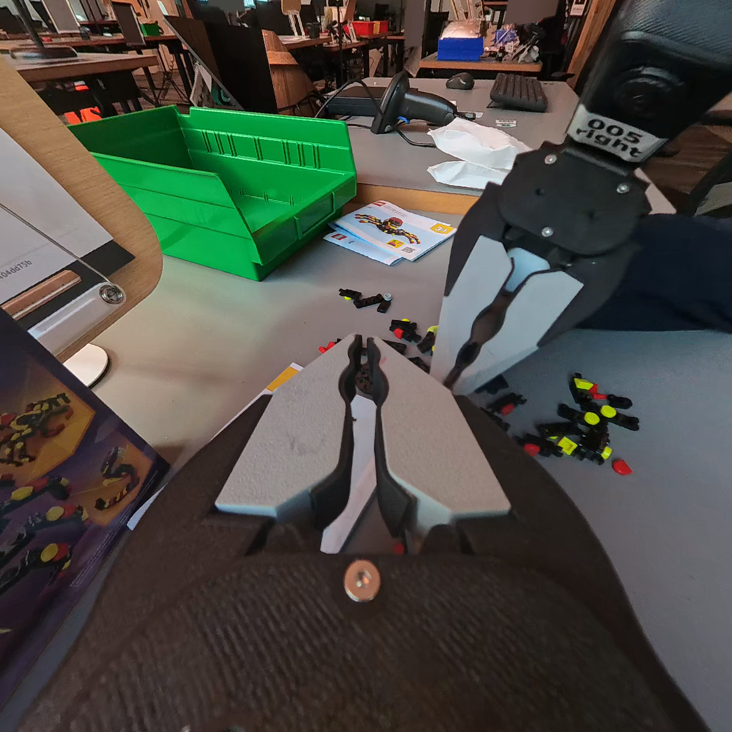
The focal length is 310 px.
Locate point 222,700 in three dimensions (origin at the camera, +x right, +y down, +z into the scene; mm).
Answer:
(-18, 42, 39)

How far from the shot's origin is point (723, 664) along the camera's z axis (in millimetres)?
127

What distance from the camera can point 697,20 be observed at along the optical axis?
89 mm

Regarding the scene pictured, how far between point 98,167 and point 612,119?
296 mm

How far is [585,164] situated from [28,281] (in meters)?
0.306

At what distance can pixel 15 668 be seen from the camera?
0.120 m

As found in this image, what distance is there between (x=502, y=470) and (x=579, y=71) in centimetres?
382.7

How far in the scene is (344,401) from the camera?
94 millimetres

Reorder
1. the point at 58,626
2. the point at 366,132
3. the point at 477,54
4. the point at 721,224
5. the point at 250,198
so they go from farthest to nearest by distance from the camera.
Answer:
1. the point at 477,54
2. the point at 366,132
3. the point at 250,198
4. the point at 721,224
5. the point at 58,626

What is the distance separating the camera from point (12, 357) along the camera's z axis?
0.102 m

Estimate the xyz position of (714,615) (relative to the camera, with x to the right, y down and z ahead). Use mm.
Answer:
(157, 112, 138)

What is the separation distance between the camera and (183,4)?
4.321 meters

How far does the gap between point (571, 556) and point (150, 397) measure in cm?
25.2

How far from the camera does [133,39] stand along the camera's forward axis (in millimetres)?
3200

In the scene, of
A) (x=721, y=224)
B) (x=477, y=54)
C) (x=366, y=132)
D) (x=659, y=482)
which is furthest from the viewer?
(x=477, y=54)

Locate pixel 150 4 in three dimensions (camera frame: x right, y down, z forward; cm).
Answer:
(-299.7, -503.1, 426.8)

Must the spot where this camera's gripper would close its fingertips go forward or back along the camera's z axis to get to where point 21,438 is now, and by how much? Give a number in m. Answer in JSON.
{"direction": "back", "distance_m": 0.044}

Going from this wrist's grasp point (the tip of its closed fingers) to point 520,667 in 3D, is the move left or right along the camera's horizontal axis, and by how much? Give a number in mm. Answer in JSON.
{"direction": "right", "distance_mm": 21}

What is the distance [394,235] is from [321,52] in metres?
3.945

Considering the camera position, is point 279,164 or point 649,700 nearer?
point 649,700

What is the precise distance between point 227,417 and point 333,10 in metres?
4.552

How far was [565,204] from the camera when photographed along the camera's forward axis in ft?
0.546

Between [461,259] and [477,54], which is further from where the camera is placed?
[477,54]

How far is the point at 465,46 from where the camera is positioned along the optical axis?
1928mm

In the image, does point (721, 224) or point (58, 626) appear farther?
point (721, 224)

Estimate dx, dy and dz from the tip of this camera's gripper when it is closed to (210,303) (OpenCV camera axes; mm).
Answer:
(-148, -45, 142)

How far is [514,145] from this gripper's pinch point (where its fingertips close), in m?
0.440
